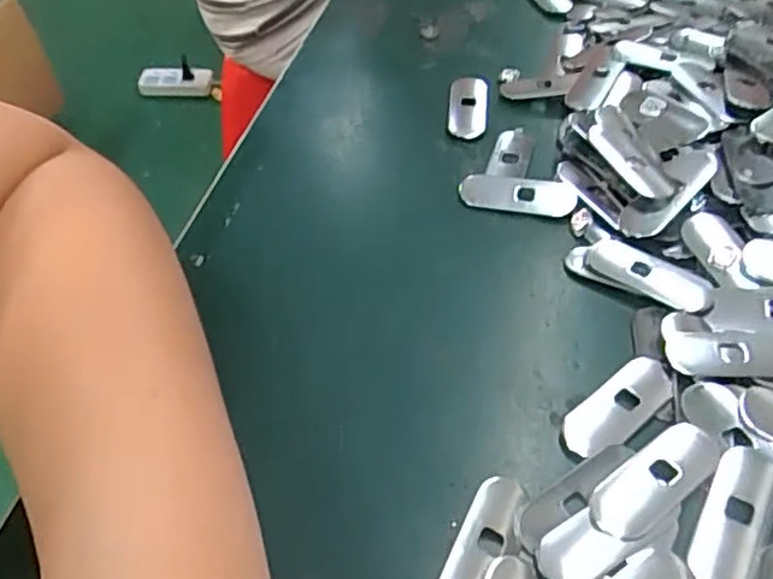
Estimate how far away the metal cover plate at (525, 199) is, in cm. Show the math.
Opposite edges: (458, 190), (577, 202)
True size ≈ 5.5 cm
Size in pixels = √((577 − 458)² + (202 − 190)²) = 120 px
Focal length ≈ 720 px
Distance = focal length × true size / size in pixels = 720 × 5.5 / 120 = 33.0 cm
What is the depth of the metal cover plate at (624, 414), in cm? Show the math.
Opposite edges: (568, 451), (665, 370)
True size ≈ 4.5 cm
Size in pixels = √((665 − 568)² + (451 − 370)²) = 126 px
Distance = focal length × true size / size in pixels = 720 × 4.5 / 126 = 25.7 cm
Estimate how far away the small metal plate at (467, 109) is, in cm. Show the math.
Opposite edges: (469, 77), (466, 141)
True size ≈ 3.3 cm
Size in pixels = √((469 − 466)² + (141 − 77)²) = 64 px
Distance = focal length × true size / size in pixels = 720 × 3.3 / 64 = 37.1 cm
